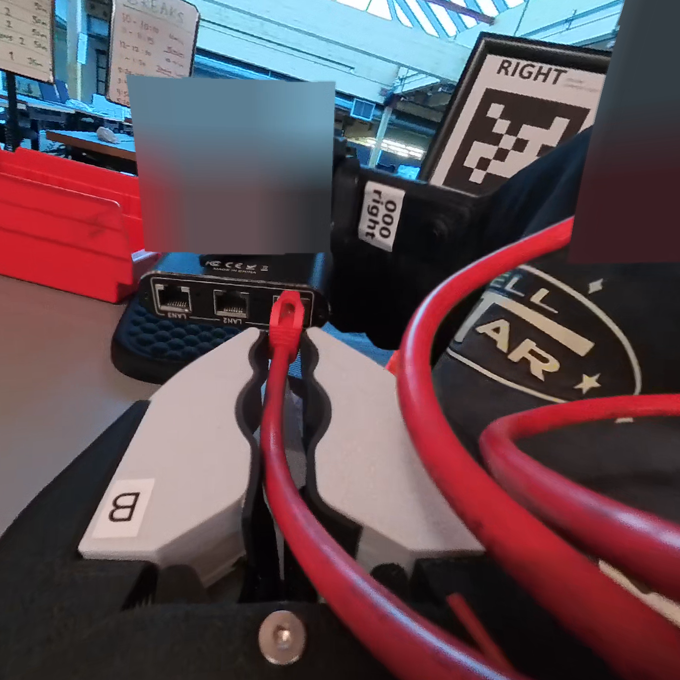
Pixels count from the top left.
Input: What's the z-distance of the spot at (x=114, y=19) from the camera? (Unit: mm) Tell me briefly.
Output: 1144mm from the camera.
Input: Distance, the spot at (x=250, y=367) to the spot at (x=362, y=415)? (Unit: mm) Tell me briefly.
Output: Somewhere around 33mm.
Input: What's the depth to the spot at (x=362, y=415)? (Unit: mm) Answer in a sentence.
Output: I'd estimate 90mm.
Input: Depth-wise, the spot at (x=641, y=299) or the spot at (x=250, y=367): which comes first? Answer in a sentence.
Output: Pretty sure it's the spot at (x=250, y=367).
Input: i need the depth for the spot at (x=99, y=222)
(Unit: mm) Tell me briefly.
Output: About 347mm from the camera.
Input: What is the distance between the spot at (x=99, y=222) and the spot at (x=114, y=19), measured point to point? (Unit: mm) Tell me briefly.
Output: ~1227mm
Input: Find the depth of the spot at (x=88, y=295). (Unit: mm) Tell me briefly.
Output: Around 382mm.
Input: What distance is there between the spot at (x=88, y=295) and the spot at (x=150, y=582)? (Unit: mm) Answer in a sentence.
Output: They're about 408mm apart.
